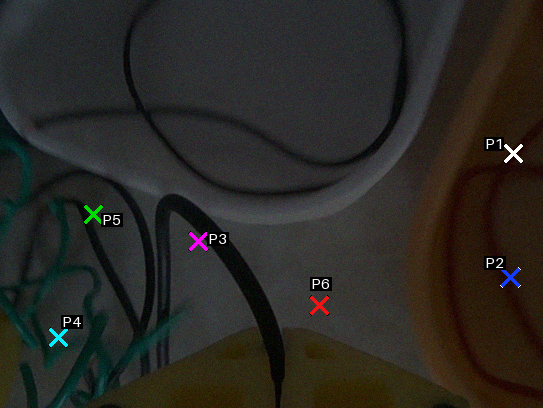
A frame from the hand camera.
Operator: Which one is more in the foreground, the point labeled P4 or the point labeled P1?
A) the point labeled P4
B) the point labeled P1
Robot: B
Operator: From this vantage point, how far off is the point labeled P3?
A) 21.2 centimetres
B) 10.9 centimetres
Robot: A
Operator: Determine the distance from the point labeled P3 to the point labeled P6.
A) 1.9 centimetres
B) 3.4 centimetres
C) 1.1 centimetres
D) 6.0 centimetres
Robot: D
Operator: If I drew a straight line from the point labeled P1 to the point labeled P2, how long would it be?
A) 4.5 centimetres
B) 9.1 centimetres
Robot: A
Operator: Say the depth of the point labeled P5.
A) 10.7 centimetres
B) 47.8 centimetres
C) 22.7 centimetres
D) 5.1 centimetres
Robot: C
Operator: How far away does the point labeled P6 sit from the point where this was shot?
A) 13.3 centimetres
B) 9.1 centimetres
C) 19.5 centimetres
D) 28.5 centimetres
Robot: C
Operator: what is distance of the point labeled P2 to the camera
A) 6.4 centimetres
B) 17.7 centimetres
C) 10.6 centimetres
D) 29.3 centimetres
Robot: B
